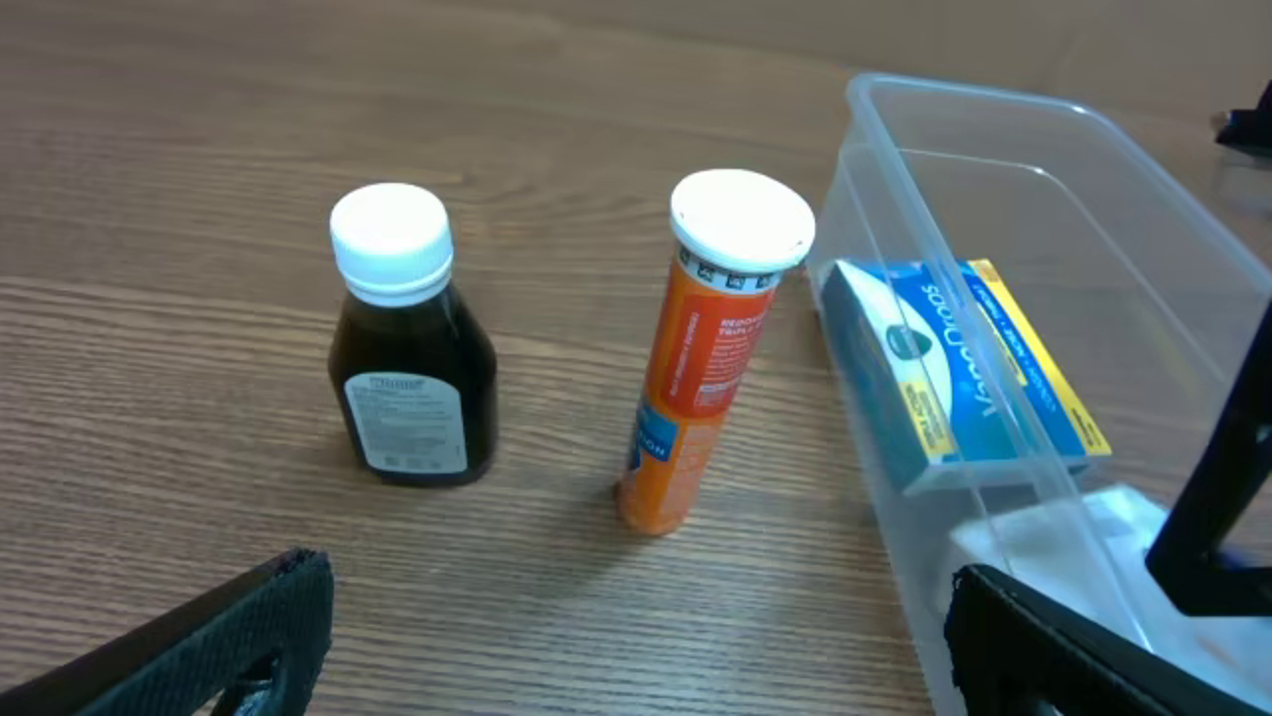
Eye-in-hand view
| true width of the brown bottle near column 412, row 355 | 42 mm |
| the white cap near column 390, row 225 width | 29 mm |
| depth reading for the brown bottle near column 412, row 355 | 186 mm |
